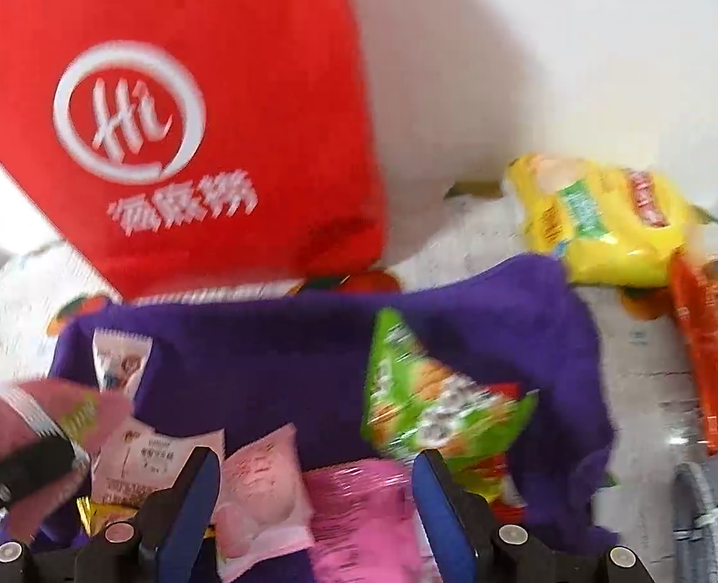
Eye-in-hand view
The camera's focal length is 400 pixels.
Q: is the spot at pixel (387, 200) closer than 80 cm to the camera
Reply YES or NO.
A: YES
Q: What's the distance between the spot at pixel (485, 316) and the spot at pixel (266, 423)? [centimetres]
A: 13.7
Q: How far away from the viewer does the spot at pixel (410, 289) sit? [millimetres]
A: 270
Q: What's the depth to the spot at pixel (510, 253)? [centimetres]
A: 28.2
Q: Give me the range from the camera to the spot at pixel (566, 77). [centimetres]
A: 24.7
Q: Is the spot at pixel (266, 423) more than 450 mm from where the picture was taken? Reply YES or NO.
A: NO
